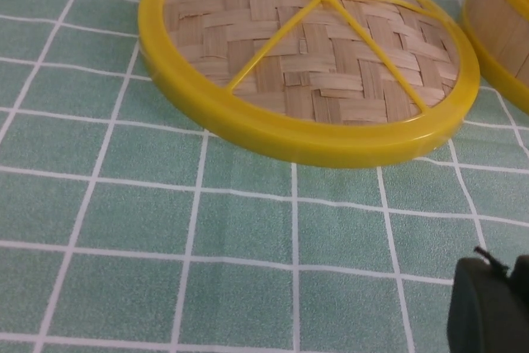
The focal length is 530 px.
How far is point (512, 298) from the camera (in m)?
0.097
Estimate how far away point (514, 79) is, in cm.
36.2
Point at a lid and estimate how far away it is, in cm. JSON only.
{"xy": [307, 54], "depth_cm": 30.8}
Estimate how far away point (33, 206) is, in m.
0.237
